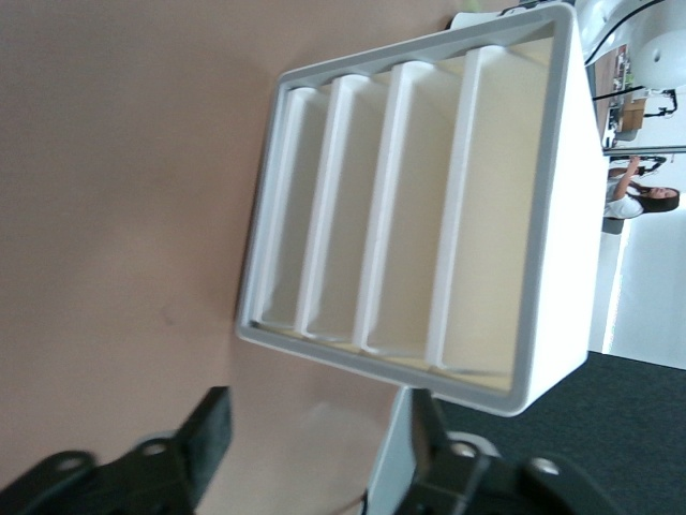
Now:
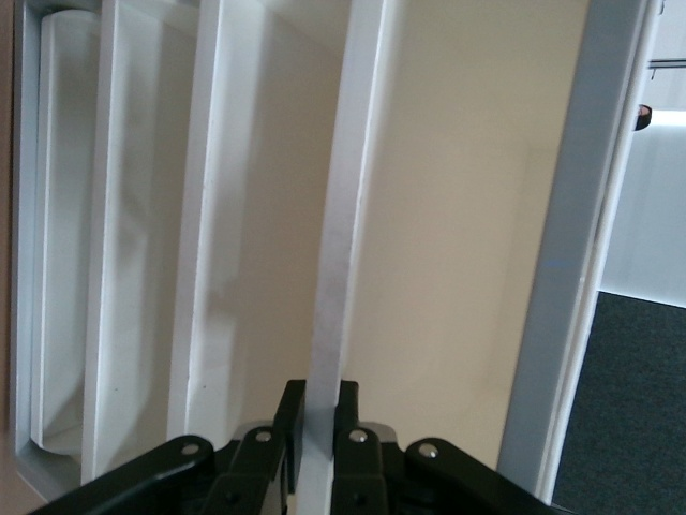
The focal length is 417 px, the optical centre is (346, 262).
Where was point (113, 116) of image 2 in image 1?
[332, 132]
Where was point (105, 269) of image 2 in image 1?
[321, 205]
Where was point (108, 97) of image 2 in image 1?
[331, 123]
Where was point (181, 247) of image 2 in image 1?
[373, 182]
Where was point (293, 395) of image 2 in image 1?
on the gripper
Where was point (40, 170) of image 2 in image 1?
[277, 166]
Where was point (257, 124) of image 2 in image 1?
[406, 131]
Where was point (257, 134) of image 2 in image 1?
[406, 135]
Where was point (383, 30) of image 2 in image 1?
[471, 85]
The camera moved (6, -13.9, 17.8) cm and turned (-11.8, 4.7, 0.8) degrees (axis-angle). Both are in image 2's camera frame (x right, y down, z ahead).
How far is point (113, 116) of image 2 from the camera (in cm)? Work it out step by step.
Same point in image 1: (332, 132)
Lens distortion: small
Corrected for the turn = (332, 132) rotated by (11.8, -4.7, -0.8) degrees = (292, 29)
Disparity in x = 292 − 113 = 179 px
Pixels from centre = 292 − 346 = -54 px
Depth = (focal length × move right − pixels from centre × move ahead) / disparity = (417 × 6 − (-54) × 17.8) / 179 = (2502 − (-961.2)) / 179 = 3463.2 / 179 = 19.3 cm
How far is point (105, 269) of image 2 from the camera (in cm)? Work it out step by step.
Same point in image 1: (321, 205)
Lens distortion: small
Corrected for the turn = (321, 205) rotated by (11.8, -4.7, -0.8) degrees = (283, 113)
Disparity in x = 283 − 105 = 178 px
Pixels from centre = 283 − 346 = -63 px
Depth = (focal length × move right − pixels from centre × move ahead) / disparity = (417 × 6 − (-63) × 17.8) / 178 = (2502 − (-1121.4)) / 178 = 3623.4 / 178 = 20.4 cm
